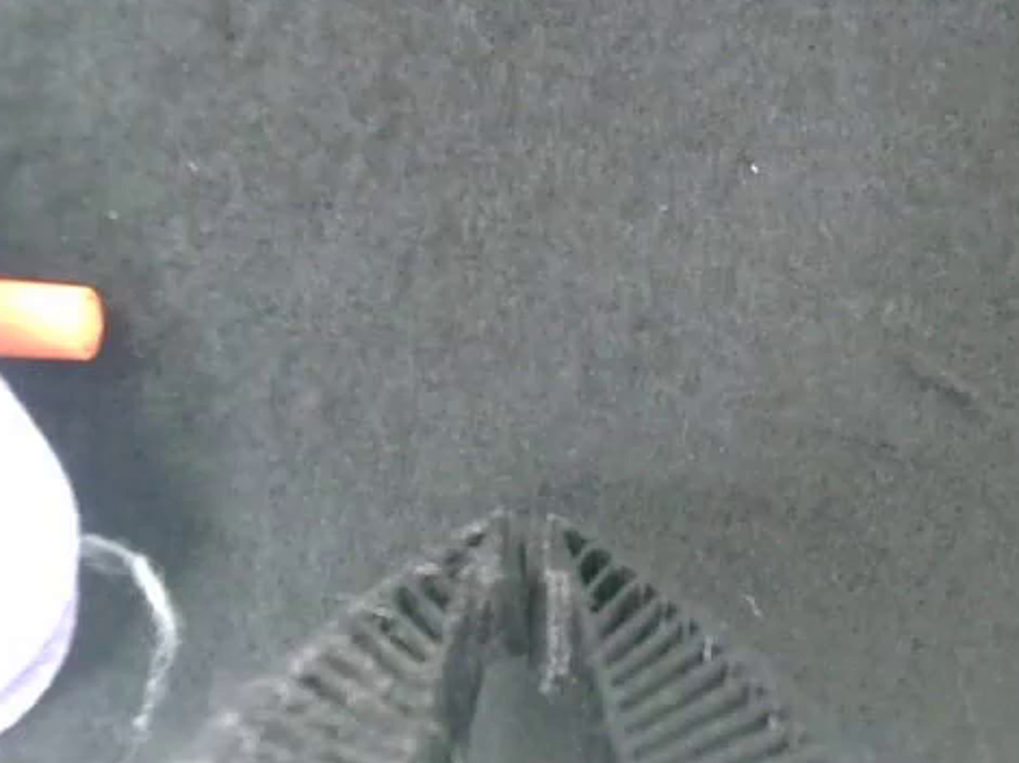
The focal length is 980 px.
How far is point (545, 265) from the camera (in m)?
0.15
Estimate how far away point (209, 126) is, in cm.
14.9
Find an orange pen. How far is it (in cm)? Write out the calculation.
Pixel: (18, 319)
Edges: (13, 355), (19, 280)
Span in the image = √((19 - 13)² + (355 - 280)²) = 75 px
Actual span ≈ 1.1 cm
Distance = focal length × actual span / span in the image = 980 × 1.1 / 75 = 14.4 cm
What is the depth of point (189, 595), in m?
0.14
